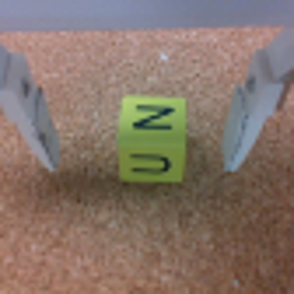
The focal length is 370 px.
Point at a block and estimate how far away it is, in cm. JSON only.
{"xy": [152, 138], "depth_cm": 18.1}
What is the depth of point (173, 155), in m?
0.186
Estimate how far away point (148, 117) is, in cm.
18.8
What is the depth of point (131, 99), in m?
0.198
